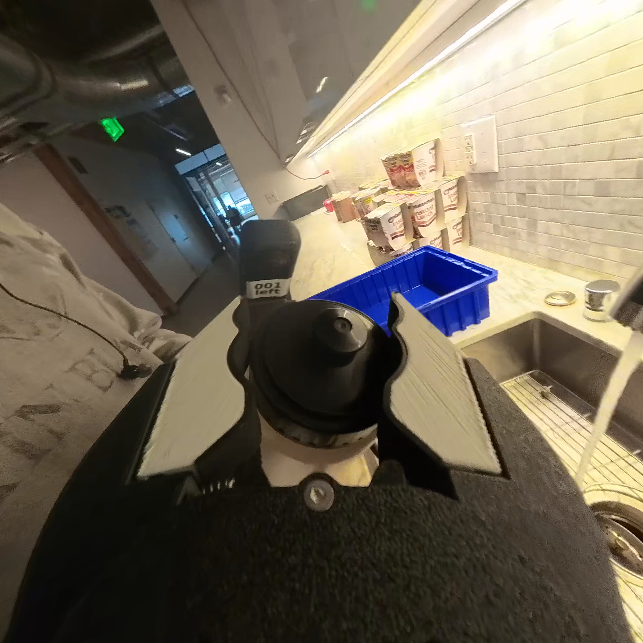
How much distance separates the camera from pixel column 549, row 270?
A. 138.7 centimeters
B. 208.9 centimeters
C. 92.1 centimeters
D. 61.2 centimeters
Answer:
D
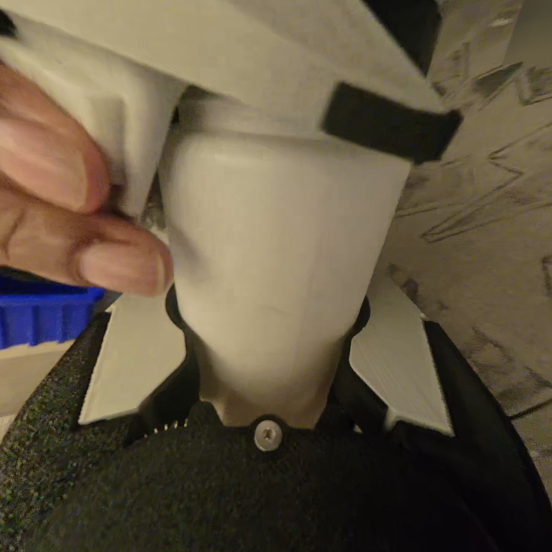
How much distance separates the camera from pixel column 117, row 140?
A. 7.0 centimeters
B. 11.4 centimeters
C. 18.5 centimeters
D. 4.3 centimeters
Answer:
D
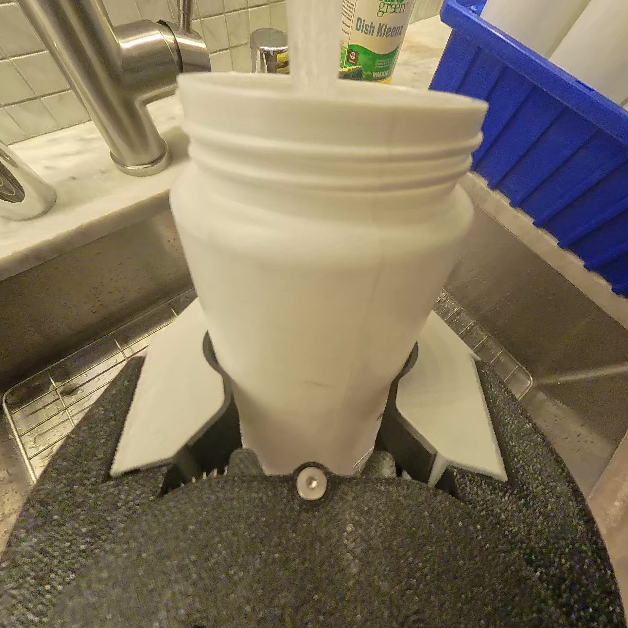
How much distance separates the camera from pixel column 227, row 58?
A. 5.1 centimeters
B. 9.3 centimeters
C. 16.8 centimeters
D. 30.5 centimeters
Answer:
D
